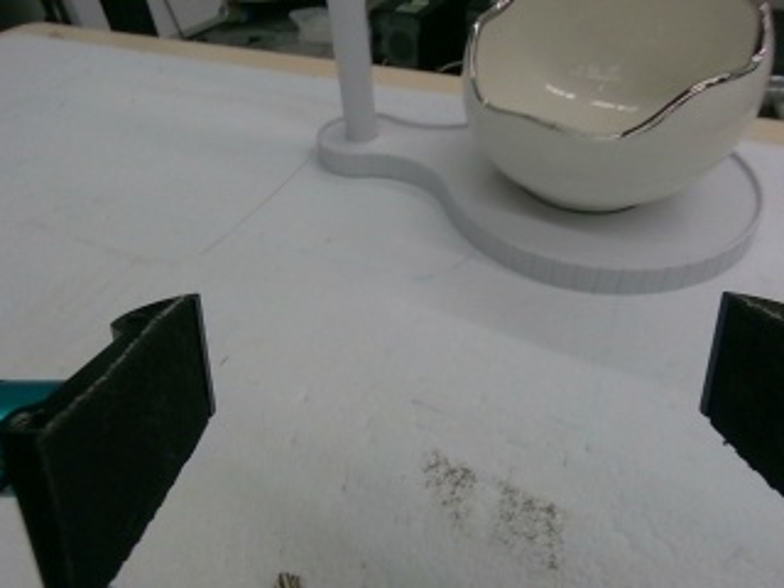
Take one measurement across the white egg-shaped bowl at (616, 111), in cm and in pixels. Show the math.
Actual size ≈ 12.3 cm
Edge pixels: (466, 105), (760, 105)
Apparent size = 760 - 466 = 294 px
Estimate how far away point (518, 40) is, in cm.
28.2
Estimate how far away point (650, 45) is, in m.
0.275
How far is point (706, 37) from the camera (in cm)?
25.0
